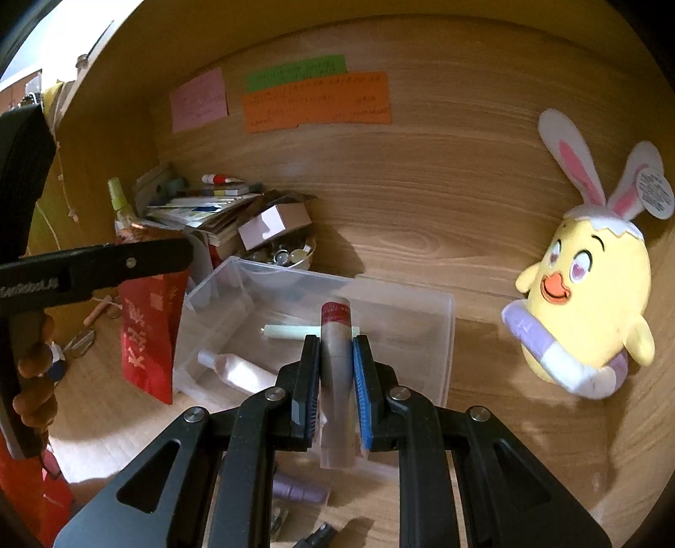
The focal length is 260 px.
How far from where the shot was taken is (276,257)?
0.333m

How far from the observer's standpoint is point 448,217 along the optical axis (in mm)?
289

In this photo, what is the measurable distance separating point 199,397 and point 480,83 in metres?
0.446

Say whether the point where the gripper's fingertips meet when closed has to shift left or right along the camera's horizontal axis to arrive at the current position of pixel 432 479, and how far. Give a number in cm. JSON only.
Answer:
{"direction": "right", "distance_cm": 2.2}

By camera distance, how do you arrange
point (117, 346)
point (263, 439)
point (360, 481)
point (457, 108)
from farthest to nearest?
point (117, 346)
point (457, 108)
point (360, 481)
point (263, 439)

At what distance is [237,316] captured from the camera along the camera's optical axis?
1.043ft

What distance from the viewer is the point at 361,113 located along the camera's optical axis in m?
0.255

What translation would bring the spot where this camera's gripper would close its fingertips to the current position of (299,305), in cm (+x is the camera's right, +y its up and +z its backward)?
(-4.1, 0.6, -17.7)

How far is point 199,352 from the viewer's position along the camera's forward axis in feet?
0.850

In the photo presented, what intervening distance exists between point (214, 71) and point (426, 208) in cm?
37.4

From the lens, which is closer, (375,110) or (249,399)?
(249,399)

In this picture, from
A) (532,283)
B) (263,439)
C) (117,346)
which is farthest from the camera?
(117,346)

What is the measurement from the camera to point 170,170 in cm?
41.9

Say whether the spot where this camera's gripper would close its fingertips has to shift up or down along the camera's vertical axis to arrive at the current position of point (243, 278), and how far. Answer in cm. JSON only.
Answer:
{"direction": "up", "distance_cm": 3.9}

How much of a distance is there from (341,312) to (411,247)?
0.235 meters

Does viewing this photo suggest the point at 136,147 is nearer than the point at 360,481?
No

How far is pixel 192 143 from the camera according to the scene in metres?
0.366

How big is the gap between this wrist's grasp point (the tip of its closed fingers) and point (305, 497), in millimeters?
127

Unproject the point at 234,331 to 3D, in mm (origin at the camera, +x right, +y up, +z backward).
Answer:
(-124, -65, -310)

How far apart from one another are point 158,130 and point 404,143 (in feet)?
1.539

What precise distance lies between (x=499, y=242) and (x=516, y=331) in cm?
13.1

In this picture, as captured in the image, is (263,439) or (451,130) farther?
(451,130)

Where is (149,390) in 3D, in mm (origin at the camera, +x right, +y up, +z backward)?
(-146, -88, -157)

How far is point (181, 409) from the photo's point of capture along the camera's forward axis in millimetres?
221

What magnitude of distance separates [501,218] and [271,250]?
0.976ft

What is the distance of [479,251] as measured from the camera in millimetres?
294

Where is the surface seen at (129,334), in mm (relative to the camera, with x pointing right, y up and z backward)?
(-153, -41, -149)
